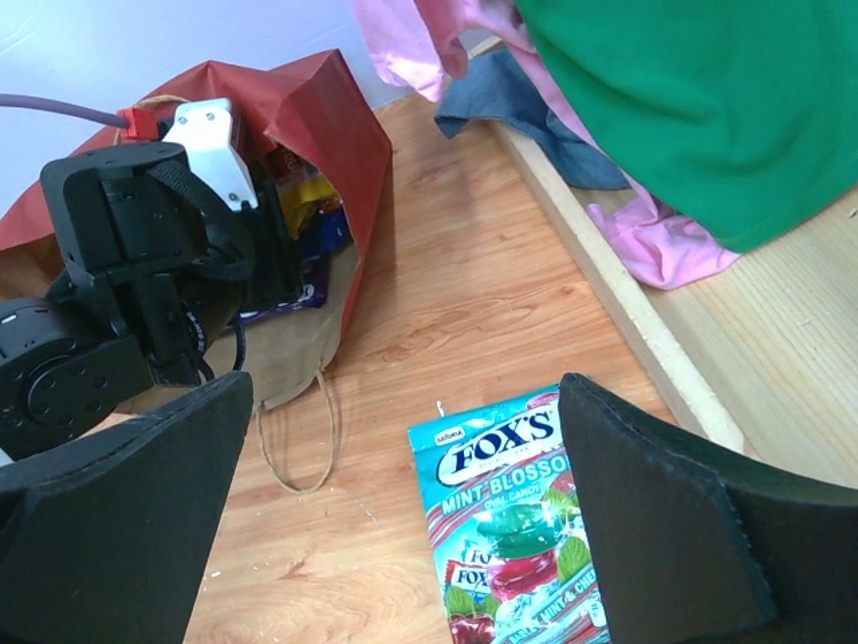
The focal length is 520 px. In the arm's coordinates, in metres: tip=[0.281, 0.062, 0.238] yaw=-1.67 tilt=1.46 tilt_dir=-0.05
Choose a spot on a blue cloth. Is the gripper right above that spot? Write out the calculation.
Blue cloth: pixel (496, 93)
Where the gripper would land: (548, 525)
Error right in the picture ≈ 0.009 m (measured parallel to the ground, though from here the point appears left of the landing spot)
Error up in the picture ≈ 0.349 m
Picture right, in the arm's axes = (cos(yaw), sin(yaw)) = (cos(-1.67), sin(-1.67)) = (-0.099, -0.995)
Picture up, in the arm's axes = (-sin(yaw), cos(yaw)) = (0.995, -0.099)
Move = error right · picture right + error up · picture up = 0.009 · (-0.099, -0.995) + 0.349 · (0.995, -0.099) = (0.346, -0.044) m
Target = tip + move = (0.281, 0.062) + (0.346, -0.044) = (0.627, 0.018) m
Distance to move = √(0.346² + (-0.044)²) = 0.349 m
Lined up (within 0.02 m)? 0.349 ≥ 0.02, so no
